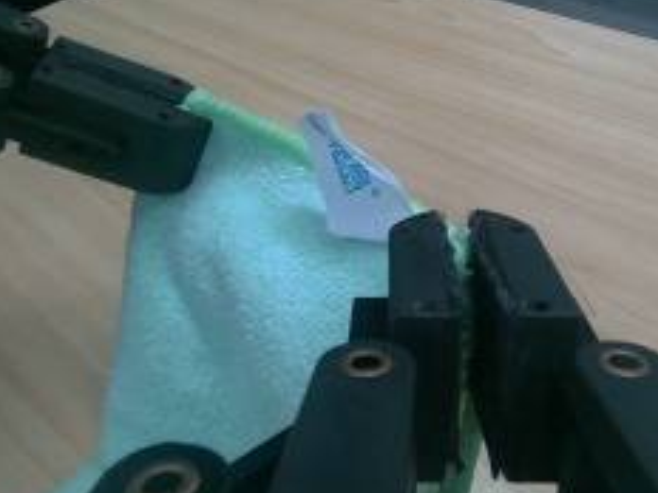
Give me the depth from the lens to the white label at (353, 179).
11.2 centimeters
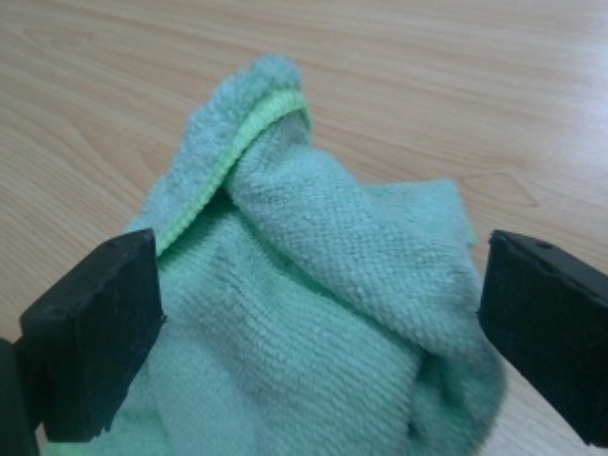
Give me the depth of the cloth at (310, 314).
9.0 centimeters
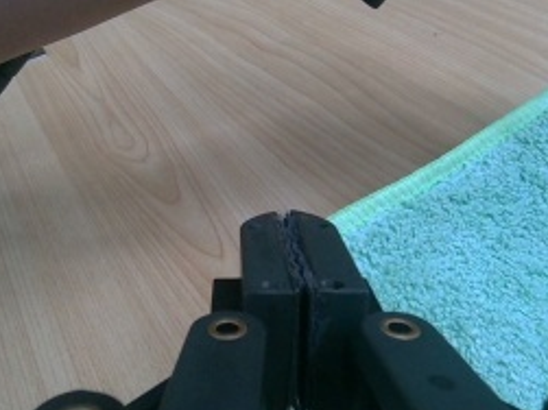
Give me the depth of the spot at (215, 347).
6.6 centimeters
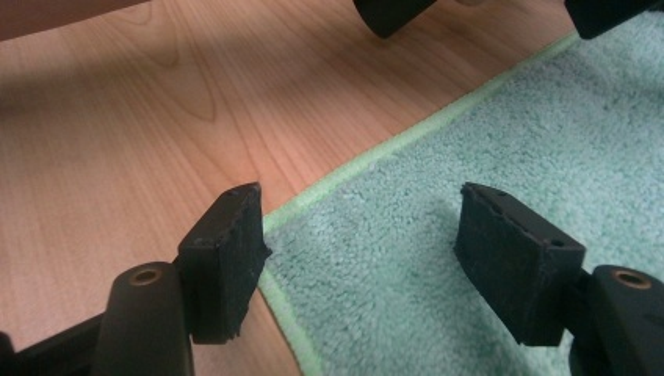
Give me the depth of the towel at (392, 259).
10.6 centimeters
